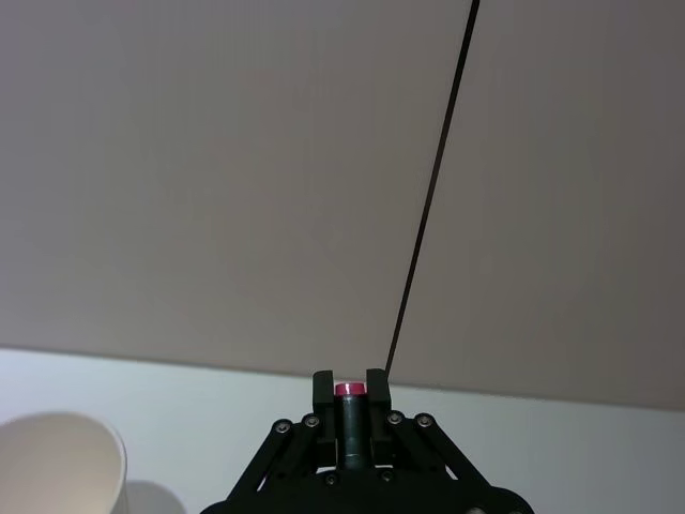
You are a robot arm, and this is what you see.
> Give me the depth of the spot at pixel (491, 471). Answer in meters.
Looks like 0.361m.
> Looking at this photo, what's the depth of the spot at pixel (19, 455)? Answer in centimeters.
Looks like 21.7cm.
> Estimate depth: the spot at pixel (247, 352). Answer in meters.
I'd estimate 0.414m.
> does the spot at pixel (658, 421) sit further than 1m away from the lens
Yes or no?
No.
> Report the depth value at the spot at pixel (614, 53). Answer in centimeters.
The camera is 26.1cm from the spot at pixel (614, 53).
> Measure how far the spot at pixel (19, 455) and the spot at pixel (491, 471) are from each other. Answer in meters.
approx 0.340m
